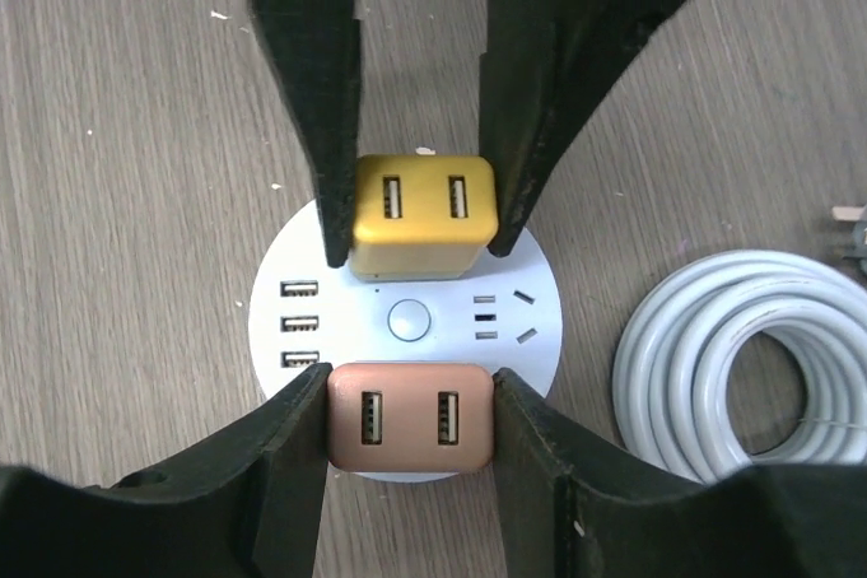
At a 90mm opening, is the yellow plug narrow enough for the gripper fingers? Return a boolean. True
Judging by the image, which way, down or up, should the round white socket go to reach the yellow plug? Up.
